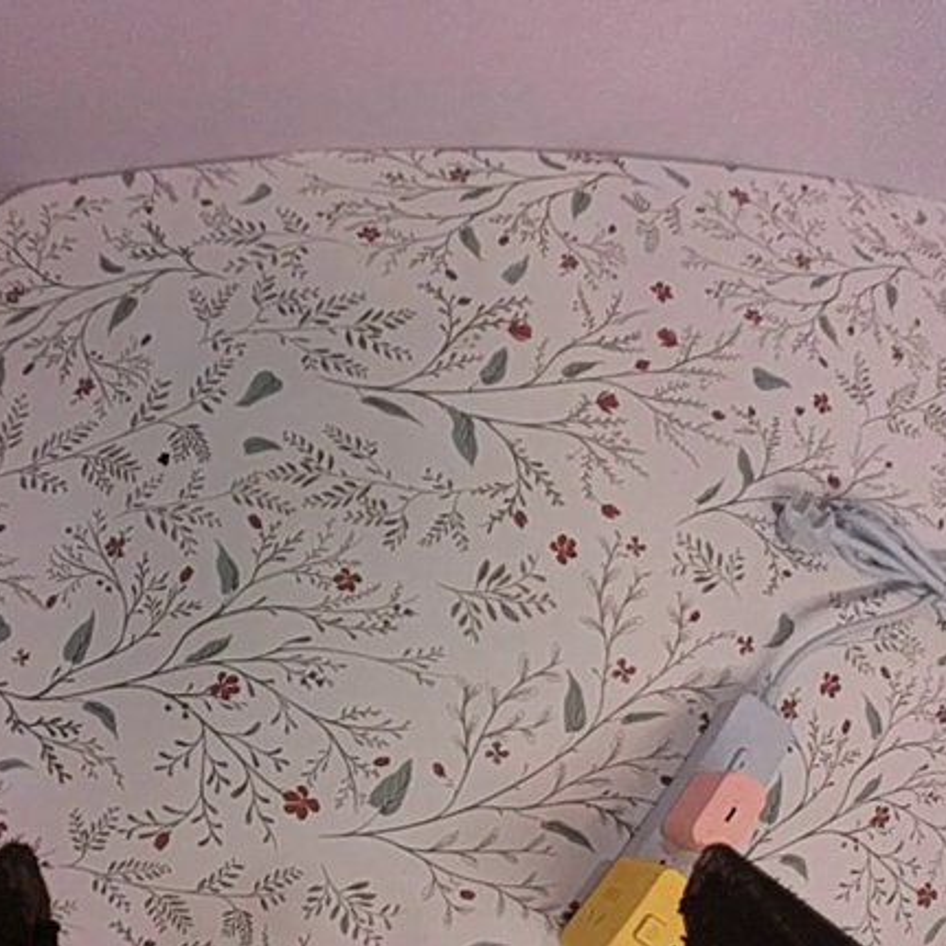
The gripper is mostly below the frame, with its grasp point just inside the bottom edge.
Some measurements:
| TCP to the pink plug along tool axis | 16.3 cm. |
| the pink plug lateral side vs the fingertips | Right. |
